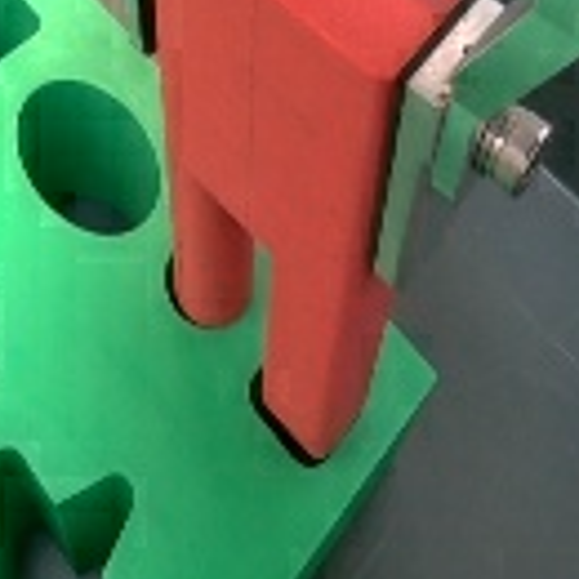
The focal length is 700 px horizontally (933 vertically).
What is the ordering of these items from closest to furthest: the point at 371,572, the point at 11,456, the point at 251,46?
1. the point at 251,46
2. the point at 11,456
3. the point at 371,572

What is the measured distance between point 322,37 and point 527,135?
33 millimetres

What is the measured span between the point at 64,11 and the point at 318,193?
0.514 feet

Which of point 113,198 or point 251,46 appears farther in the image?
point 113,198

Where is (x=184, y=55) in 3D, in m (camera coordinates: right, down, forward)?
(-0.021, -0.036, 0.139)

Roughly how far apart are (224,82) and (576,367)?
19.4 centimetres

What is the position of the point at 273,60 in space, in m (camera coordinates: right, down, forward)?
(-0.003, -0.030, 0.121)

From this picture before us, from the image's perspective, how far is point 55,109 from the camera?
0.238m

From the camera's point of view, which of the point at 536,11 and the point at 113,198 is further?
the point at 113,198

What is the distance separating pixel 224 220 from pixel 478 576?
13.1cm

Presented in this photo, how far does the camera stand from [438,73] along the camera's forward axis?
0.107 meters

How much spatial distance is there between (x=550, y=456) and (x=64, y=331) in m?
0.173

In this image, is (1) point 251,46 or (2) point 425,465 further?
(2) point 425,465

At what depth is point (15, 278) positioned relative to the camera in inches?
7.80

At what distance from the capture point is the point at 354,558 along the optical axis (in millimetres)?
231

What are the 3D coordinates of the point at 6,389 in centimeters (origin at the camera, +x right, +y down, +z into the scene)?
(-7.7, 2.0, 18.4)

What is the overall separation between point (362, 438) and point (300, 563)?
0.032 metres

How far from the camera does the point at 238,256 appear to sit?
0.183m

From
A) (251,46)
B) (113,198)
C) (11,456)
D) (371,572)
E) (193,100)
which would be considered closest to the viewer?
(251,46)

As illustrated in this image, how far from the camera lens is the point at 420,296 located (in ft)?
0.906

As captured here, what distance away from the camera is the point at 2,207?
0.679 feet

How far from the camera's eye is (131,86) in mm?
234

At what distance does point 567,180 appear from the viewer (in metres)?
0.310
